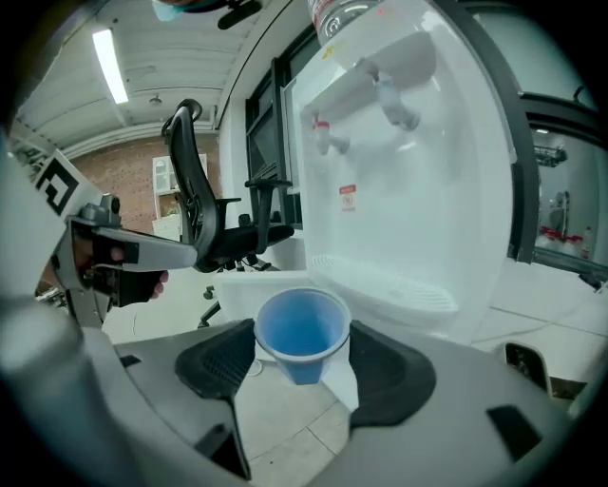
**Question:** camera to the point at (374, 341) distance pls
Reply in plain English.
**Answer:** Somewhere near 6.0cm.

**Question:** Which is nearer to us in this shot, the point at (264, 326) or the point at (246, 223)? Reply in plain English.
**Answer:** Pretty sure it's the point at (264, 326).

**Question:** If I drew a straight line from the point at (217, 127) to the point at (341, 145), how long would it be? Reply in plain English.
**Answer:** Around 342.6cm.

